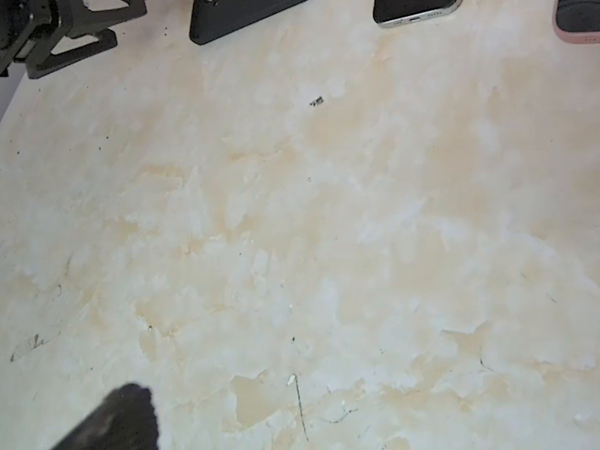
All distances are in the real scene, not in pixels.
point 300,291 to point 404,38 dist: 7.1 in
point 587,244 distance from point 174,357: 11.5 in
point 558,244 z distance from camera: 9.9 in
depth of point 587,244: 9.5 in
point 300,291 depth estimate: 13.7 in
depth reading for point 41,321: 20.6 in
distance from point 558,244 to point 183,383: 10.5 in
